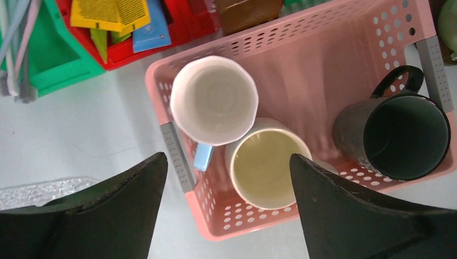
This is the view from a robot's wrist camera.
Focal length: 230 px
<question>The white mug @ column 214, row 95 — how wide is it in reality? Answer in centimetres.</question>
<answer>About 8.1 cm, judging by the image.</answer>
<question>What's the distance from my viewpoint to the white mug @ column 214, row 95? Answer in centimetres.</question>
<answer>Estimated at 30.4 cm.</answer>
